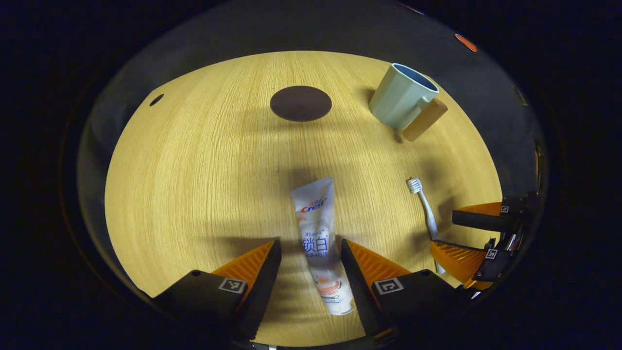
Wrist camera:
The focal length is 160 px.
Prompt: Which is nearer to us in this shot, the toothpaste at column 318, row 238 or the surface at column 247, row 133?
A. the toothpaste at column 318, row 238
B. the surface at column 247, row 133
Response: A

